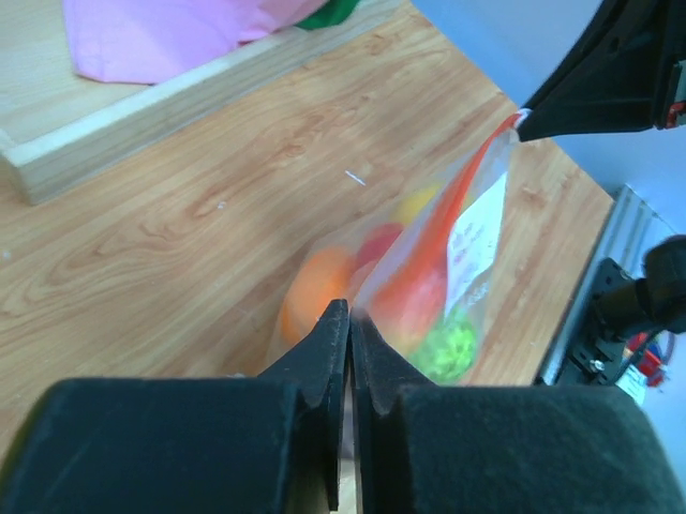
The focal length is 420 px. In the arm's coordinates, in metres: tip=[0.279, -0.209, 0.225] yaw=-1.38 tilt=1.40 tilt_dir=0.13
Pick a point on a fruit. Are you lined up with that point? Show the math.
Fruit: at (323, 278)
Where the gripper would land, going straight down: (248, 410)
Error right in the image ≈ 0.023 m
Error up in the image ≈ 0.072 m
Image right, in the arm's axes = (cos(yaw), sin(yaw)) = (cos(-1.38), sin(-1.38)) = (0.190, -0.982)
Image up, in the arm's axes = (-sin(yaw), cos(yaw)) = (0.982, 0.190)
Move = error right · image right + error up · image up = 0.023 · (0.190, -0.982) + 0.072 · (0.982, 0.190) = (0.075, -0.009) m
Target = tip + move = (0.279, -0.209) + (0.075, -0.009) = (0.354, -0.218) m
Distance to move = √(0.075² + (-0.009)²) = 0.076 m
Lined up (within 0.02 m)? 0.076 ≥ 0.02, so no
